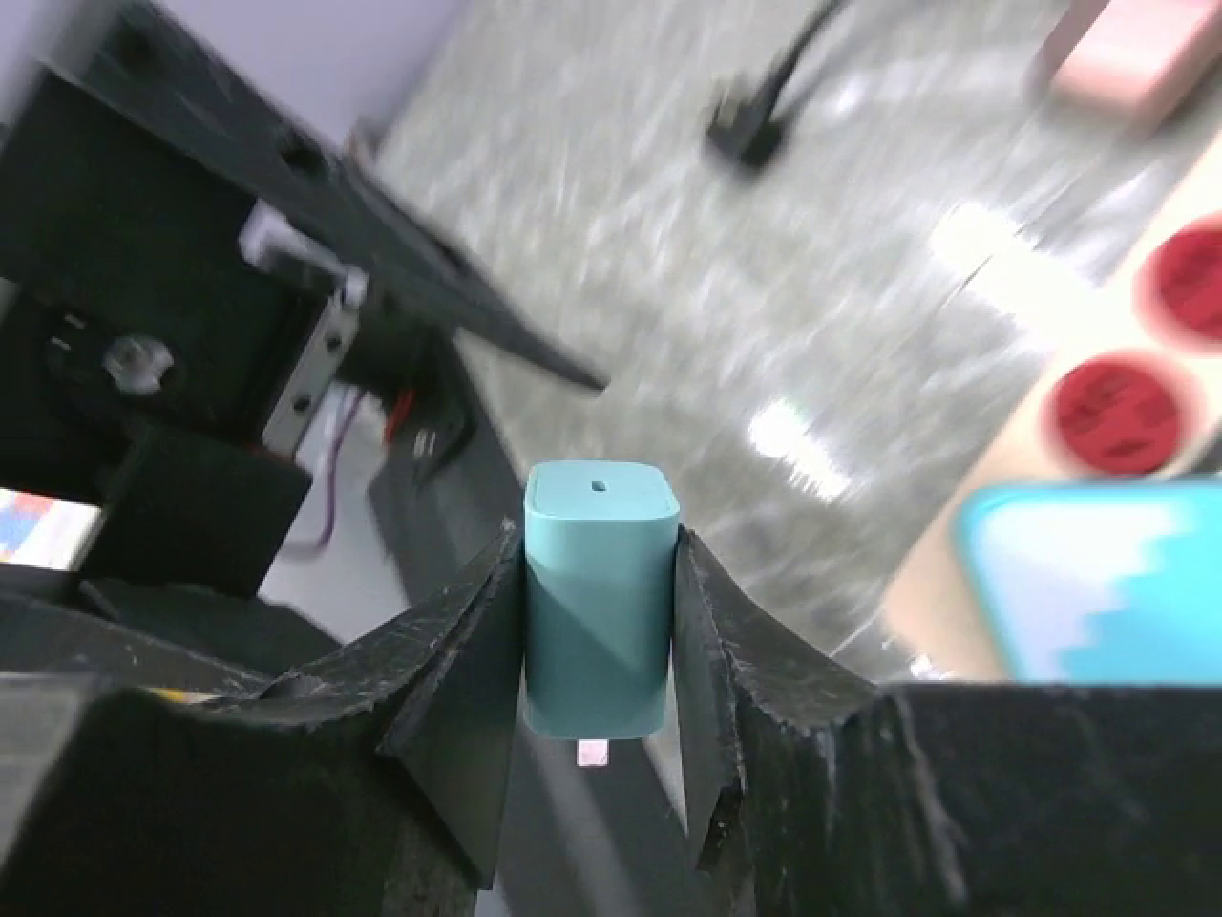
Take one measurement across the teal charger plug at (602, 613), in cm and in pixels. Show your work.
Actual size ≈ 5.2 cm
Opposite edges: (602, 463), (602, 738)
Size in pixels = 738 - 463 = 275 px
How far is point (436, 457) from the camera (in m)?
0.491
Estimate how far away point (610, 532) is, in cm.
12.6
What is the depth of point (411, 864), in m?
0.078
